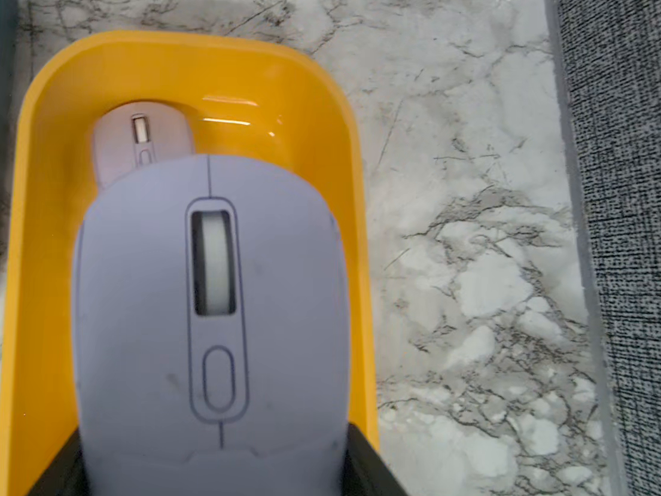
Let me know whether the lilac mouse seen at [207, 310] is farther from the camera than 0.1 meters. no
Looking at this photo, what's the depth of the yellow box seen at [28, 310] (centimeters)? 14.8 centimeters
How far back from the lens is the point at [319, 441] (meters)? 0.080 meters
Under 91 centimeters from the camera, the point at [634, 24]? yes
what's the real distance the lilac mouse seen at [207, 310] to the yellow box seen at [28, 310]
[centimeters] 13.3 centimeters
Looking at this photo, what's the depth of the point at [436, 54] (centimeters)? 33.0 centimeters
